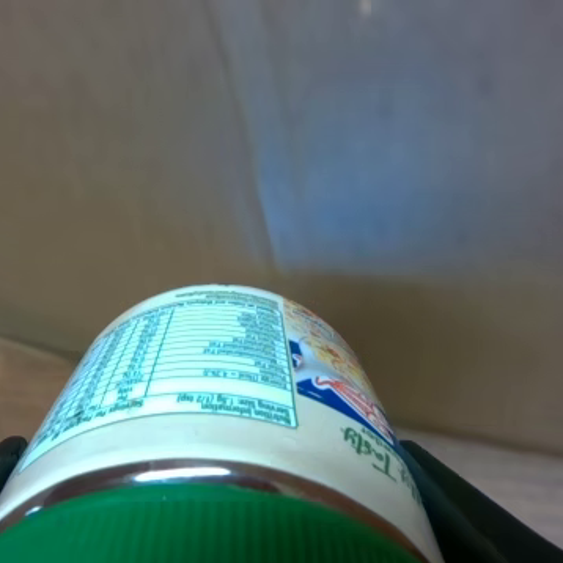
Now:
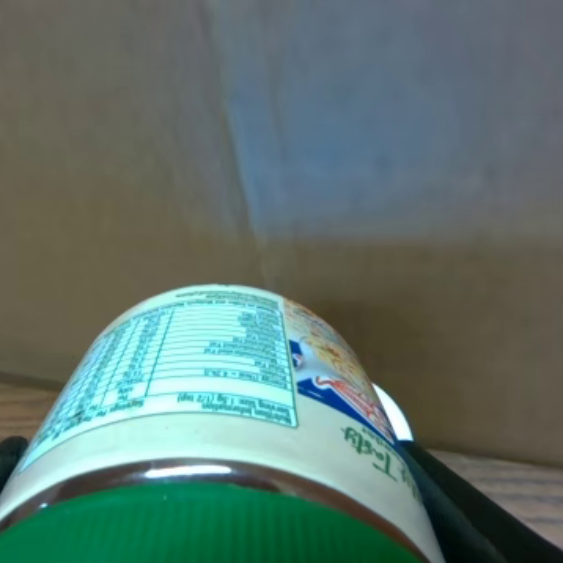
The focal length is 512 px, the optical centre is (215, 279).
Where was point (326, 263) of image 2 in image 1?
[333, 289]
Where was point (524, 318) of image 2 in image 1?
[492, 338]
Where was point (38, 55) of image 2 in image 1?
[103, 128]
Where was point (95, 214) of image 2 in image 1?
[145, 240]
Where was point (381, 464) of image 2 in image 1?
on the gripper
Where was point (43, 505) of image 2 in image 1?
on the gripper
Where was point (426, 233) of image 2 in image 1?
[413, 274]
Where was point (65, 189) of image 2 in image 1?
[121, 221]
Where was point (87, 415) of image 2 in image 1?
on the gripper
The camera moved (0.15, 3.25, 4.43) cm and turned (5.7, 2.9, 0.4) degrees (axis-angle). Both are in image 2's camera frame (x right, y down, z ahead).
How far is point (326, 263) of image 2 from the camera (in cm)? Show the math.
In image 1: (333, 289)
Lens distortion: small
With the camera's turn undone = (333, 289) rotated by (-5.7, -2.9, -0.4) degrees = (307, 339)
Disparity in y = 339 − 263 = 76 px
Pixels from centre = 339 − 279 = 60 px
Depth = (focal length × move down − pixels from centre × move ahead) / disparity = (512 × 3.25 − 60 × 4.43) / 76 = (1664 − 265.8) / 76 = 1398.2 / 76 = 18.4 cm
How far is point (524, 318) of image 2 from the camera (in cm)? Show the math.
In image 1: (492, 338)
Lens distortion: small
With the camera's turn undone = (492, 338) rotated by (-5.7, -2.9, -0.4) degrees = (464, 386)
Disparity in y = 386 − 318 = 68 px
Pixels from centre = 386 − 279 = 107 px
Depth = (focal length × move down − pixels from centre × move ahead) / disparity = (512 × 3.25 − 107 × 4.43) / 68 = (1664 − 474.01) / 68 = 1189.99 / 68 = 17.5 cm
